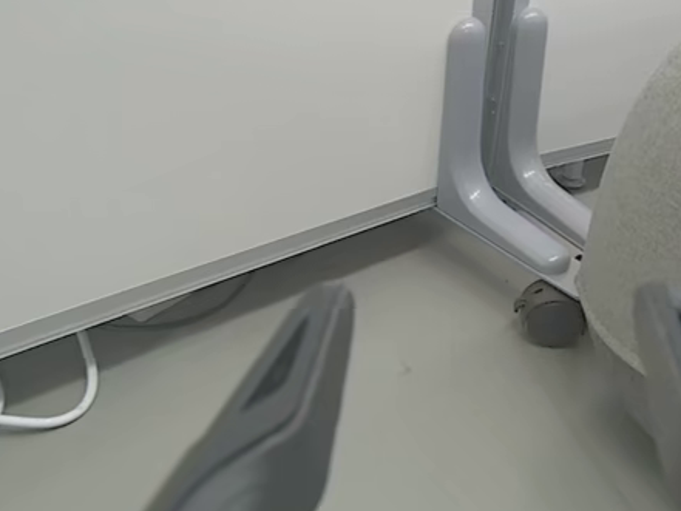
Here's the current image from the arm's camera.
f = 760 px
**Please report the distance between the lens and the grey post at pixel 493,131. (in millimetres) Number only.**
747

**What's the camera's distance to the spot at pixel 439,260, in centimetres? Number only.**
76.9

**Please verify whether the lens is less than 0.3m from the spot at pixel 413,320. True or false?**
False

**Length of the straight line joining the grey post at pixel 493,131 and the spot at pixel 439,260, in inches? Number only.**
5.6

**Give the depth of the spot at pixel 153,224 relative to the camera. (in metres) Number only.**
0.589

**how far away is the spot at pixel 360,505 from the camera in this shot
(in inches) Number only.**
21.0

